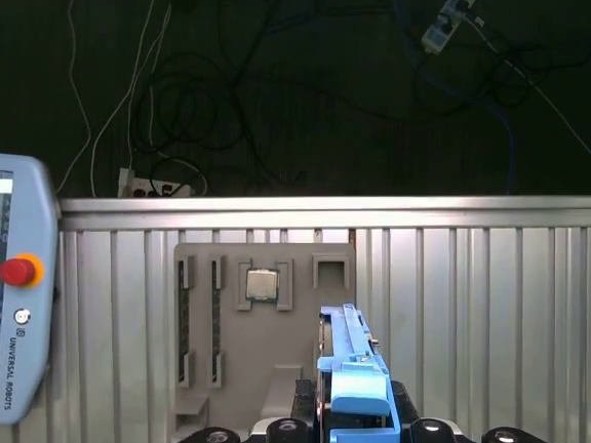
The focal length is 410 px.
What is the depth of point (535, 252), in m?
0.481
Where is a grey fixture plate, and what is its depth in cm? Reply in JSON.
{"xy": [263, 338], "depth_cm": 46.6}
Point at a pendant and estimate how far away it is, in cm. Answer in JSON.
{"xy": [21, 297], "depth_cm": 43.4}
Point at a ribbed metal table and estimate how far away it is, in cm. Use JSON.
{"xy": [493, 297], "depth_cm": 48.0}
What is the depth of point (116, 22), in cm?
129.3
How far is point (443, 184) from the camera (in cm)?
132.2
